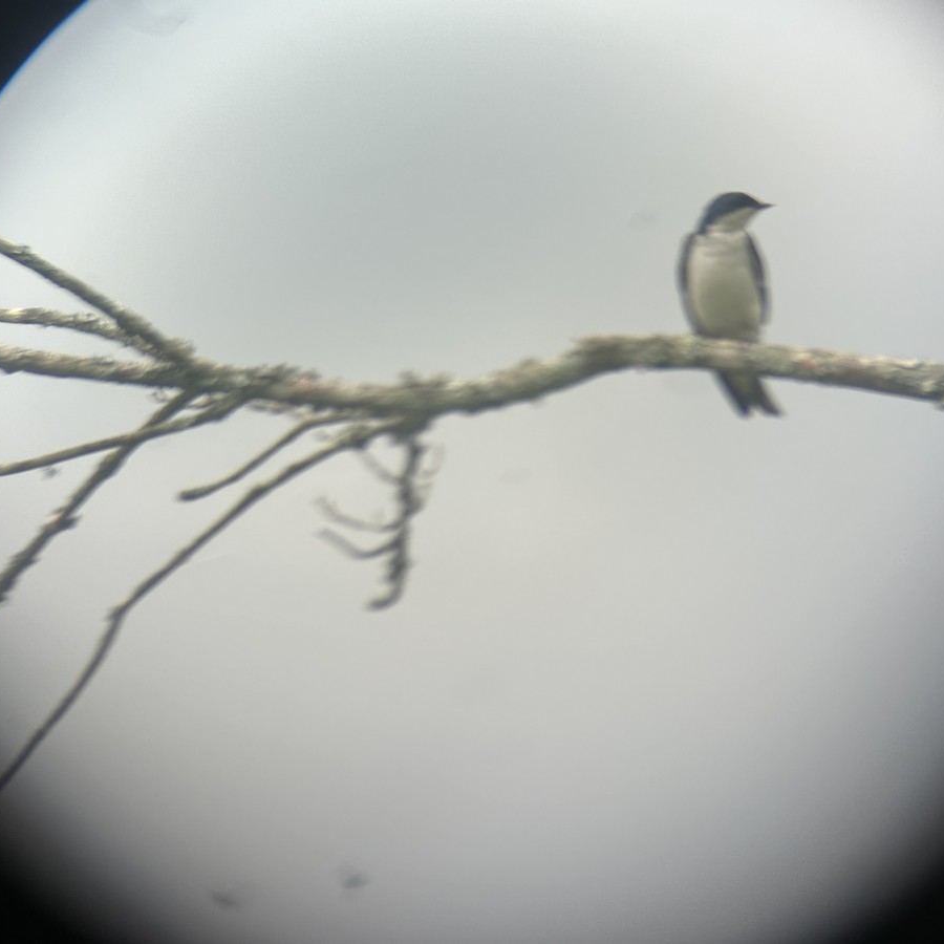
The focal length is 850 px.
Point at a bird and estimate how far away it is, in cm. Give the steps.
Position in the image: (728, 290)
Endpoints: (715, 196), (746, 415)
Apparent span = √((746 − 715)² + (415 − 196)²) = 221 px
Physical span ≈ 12.5 cm
Distance = focal length × physical span ÷ apparent span = 850 × 12.5 ÷ 221 = 48.1 cm
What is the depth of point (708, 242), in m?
0.48
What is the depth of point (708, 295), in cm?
48.0
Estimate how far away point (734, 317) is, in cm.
48.6
